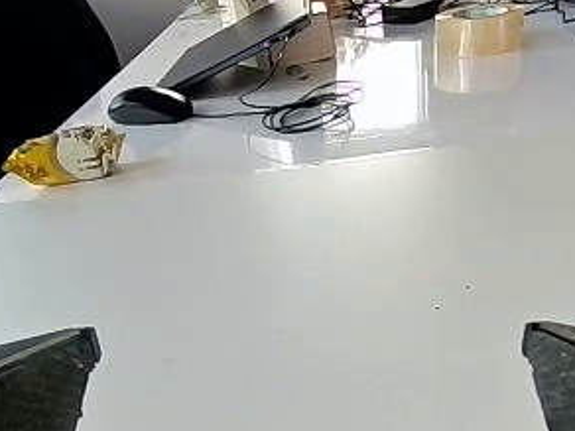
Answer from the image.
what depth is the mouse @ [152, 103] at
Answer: Around 686 mm
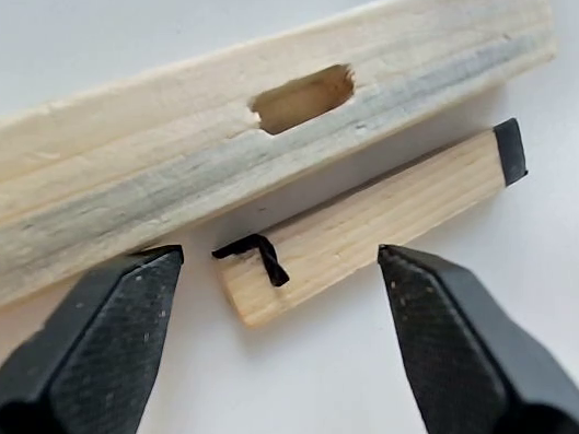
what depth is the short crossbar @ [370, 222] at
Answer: Around 114 mm
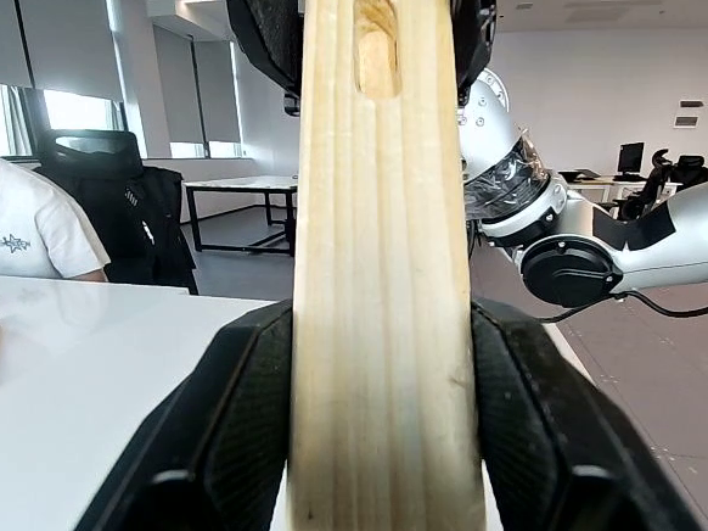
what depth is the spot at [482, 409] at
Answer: Around 74 mm
